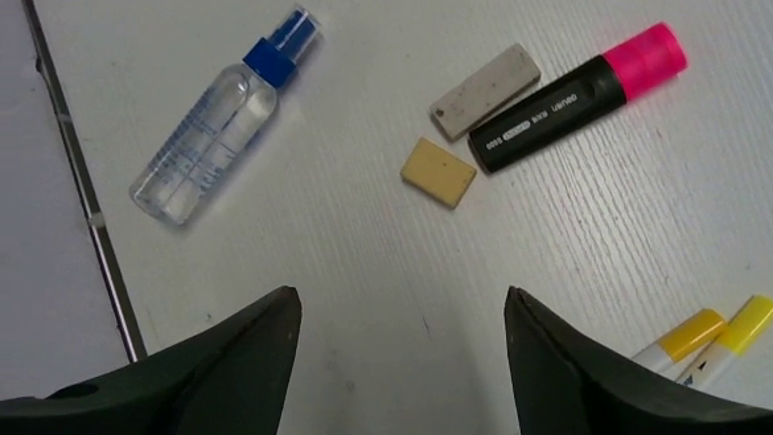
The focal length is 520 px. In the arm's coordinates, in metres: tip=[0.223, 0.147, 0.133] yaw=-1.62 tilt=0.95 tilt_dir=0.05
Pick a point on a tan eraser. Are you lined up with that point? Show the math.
Tan eraser: pixel (438, 173)
Going straight down, the gripper lands at: (442, 287)
Offset right in the image ≈ -0.001 m
Offset up in the image ≈ 0.056 m
Image right, in the arm's axes = (cos(yaw), sin(yaw)) = (cos(-1.62), sin(-1.62)) = (-0.049, -0.999)
Image up, in the arm's axes = (-sin(yaw), cos(yaw)) = (0.999, -0.049)
Move = offset right × image right + offset up × image up = -0.001 × (-0.049, -0.999) + 0.056 × (0.999, -0.049) = (0.056, -0.002) m
New position = tip + move = (0.223, 0.147) + (0.056, -0.002) = (0.279, 0.145) m
Length of the move = √(0.056² + (-0.002)²) = 0.056 m
Lined up (within 0.02 m)? 0.056 ≥ 0.02, so no
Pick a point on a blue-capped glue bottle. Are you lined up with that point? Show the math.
Blue-capped glue bottle: pixel (213, 142)
Going straight down, the gripper lands at: (442, 287)
Offset right in the image ≈ -0.114 m
Offset up in the image ≈ 0.072 m
Image right, in the arm's axes = (cos(yaw), sin(yaw)) = (cos(-1.62), sin(-1.62)) = (-0.049, -0.999)
Image up, in the arm's axes = (-sin(yaw), cos(yaw)) = (0.999, -0.049)
Move = offset right × image right + offset up × image up = -0.114 × (-0.049, -0.999) + 0.072 × (0.999, -0.049) = (0.078, 0.110) m
New position = tip + move = (0.223, 0.147) + (0.078, 0.110) = (0.301, 0.257) m
Length of the move = √(0.078² + 0.110²) = 0.135 m
Lined up (within 0.02 m)? 0.135 ≥ 0.02, so no
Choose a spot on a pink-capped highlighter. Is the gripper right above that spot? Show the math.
Pink-capped highlighter: pixel (582, 97)
Going straight down, the gripper lands at: (442, 287)
Offset right in the image ≈ 0.068 m
Offset up in the image ≈ 0.091 m
Image right, in the arm's axes = (cos(yaw), sin(yaw)) = (cos(-1.62), sin(-1.62)) = (-0.049, -0.999)
Image up, in the arm's axes = (-sin(yaw), cos(yaw)) = (0.999, -0.049)
Move = offset right × image right + offset up × image up = 0.068 × (-0.049, -0.999) + 0.091 × (0.999, -0.049) = (0.088, -0.072) m
New position = tip + move = (0.223, 0.147) + (0.088, -0.072) = (0.311, 0.075) m
Length of the move = √(0.088² + (-0.072)²) = 0.114 m
Lined up (within 0.02 m)? 0.114 ≥ 0.02, so no
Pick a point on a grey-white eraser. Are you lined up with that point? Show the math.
Grey-white eraser: pixel (485, 89)
Going straight down, the gripper lands at: (442, 287)
Offset right in the image ≈ 0.022 m
Offset up in the image ≈ 0.098 m
Image right, in the arm's axes = (cos(yaw), sin(yaw)) = (cos(-1.62), sin(-1.62)) = (-0.049, -0.999)
Image up, in the arm's axes = (-sin(yaw), cos(yaw)) = (0.999, -0.049)
Move = offset right × image right + offset up × image up = 0.022 × (-0.049, -0.999) + 0.098 × (0.999, -0.049) = (0.097, -0.027) m
New position = tip + move = (0.223, 0.147) + (0.097, -0.027) = (0.320, 0.120) m
Length of the move = √(0.097² + (-0.027)²) = 0.101 m
Lined up (within 0.02 m)? 0.101 ≥ 0.02, so no
